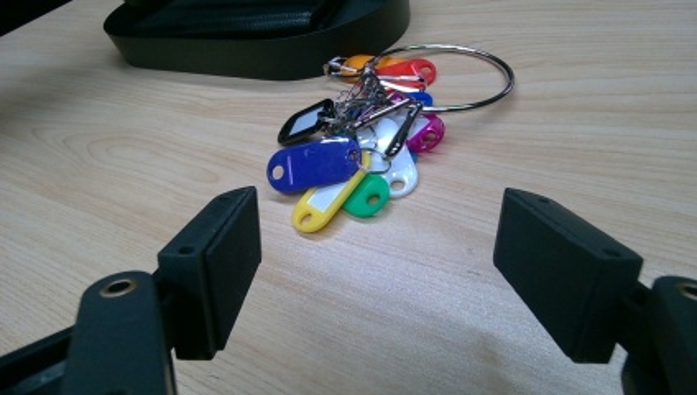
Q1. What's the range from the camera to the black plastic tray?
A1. Approx. 23.0 cm

